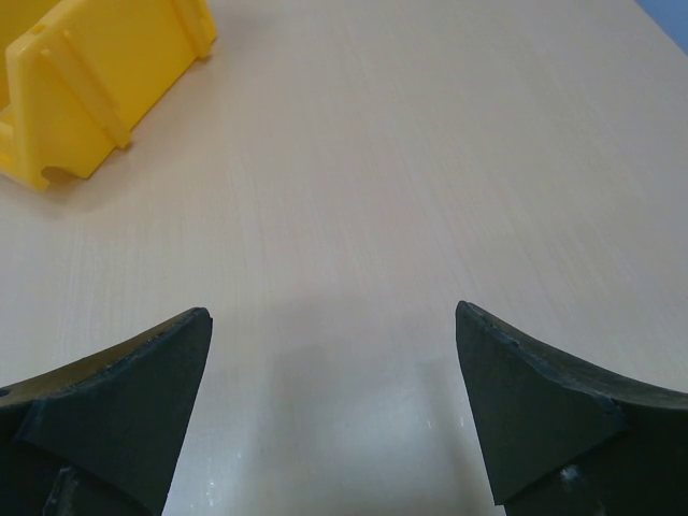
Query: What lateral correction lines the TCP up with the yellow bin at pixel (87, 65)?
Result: Left by 13.2 cm.
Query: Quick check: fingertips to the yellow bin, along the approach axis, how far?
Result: 14.4 cm.
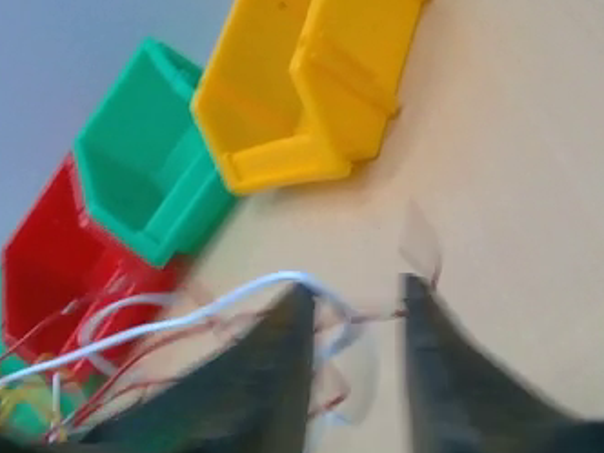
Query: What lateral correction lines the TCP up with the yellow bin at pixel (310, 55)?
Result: Left by 3.4 cm.
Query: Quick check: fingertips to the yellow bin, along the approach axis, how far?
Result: 23.6 cm.
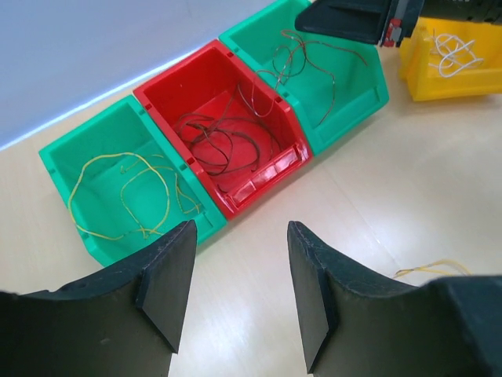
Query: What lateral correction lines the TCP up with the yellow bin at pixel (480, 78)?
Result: Right by 27.1 cm.
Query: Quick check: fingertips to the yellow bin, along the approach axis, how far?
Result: 24.2 cm.
